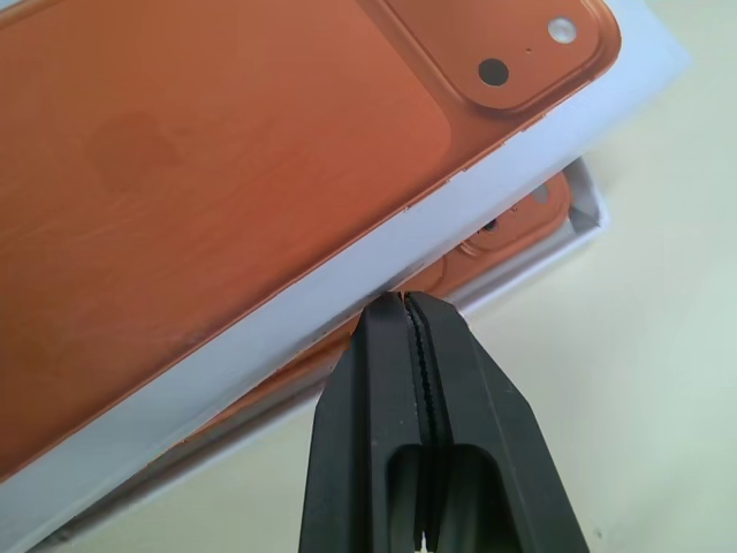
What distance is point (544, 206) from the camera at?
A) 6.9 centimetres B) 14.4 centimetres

B)

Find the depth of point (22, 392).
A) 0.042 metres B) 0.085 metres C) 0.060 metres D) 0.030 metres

B)

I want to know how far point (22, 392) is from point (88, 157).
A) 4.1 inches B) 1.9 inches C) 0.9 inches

B)

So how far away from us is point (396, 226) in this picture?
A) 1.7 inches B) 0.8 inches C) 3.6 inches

C)

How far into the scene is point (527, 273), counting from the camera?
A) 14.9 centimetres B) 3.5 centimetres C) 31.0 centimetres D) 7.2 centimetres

A)

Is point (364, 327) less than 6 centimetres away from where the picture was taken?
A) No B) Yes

A)

